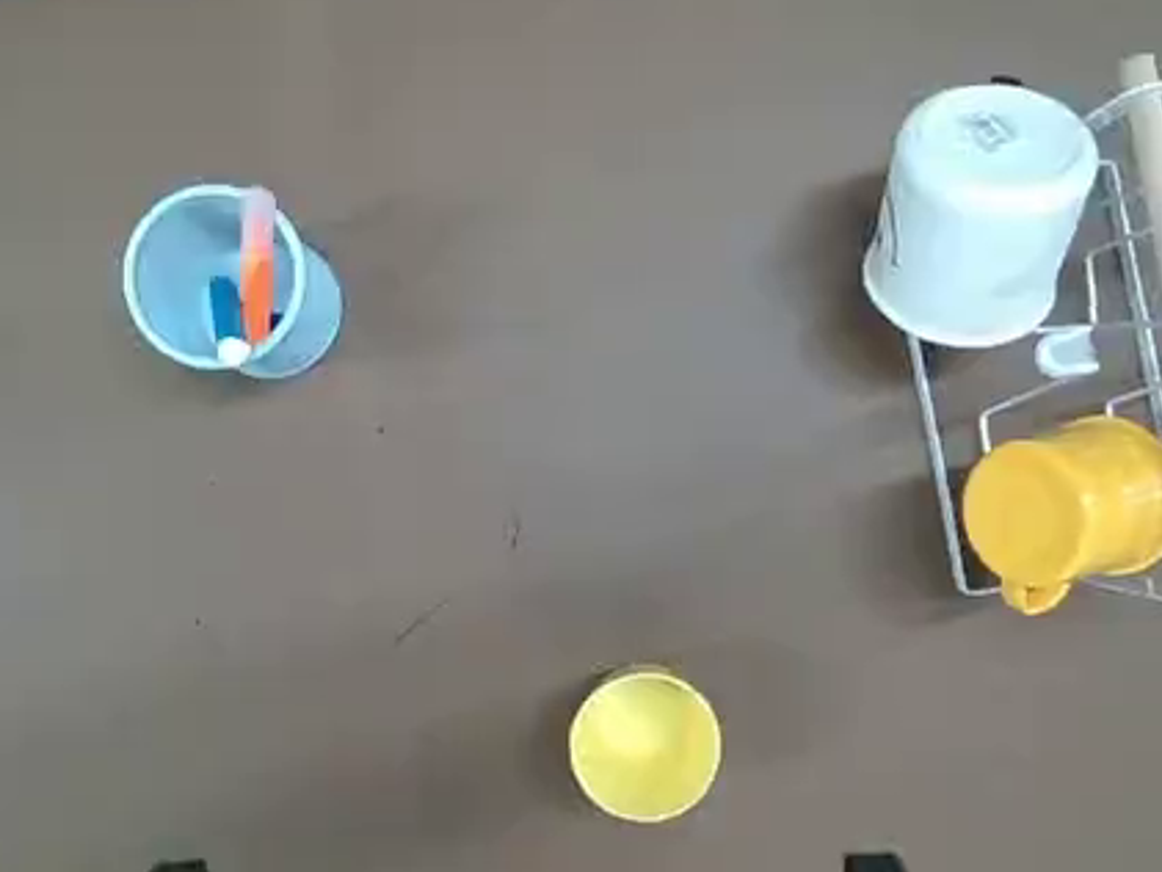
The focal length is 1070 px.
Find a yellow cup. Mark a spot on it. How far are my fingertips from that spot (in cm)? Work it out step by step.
Where the fingertips would meet: pixel (538, 862), depth ≈ 15.6 cm
Yellow cup: pixel (644, 743), depth ≈ 58.0 cm
Ahead = object depth − fingertip depth = 58.0 − 15.6 = 42.4 cm
Right of the fingertips ≈ 3.4 cm
Down from the fingertips ≈ 8.4 cm
Distance = √(ahead² + right² + down²) = √(42.4² + 3.4² + 8.4²) = 43.4 cm
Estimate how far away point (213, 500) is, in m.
0.620
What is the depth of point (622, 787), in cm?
55.6
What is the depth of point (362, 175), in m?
0.614
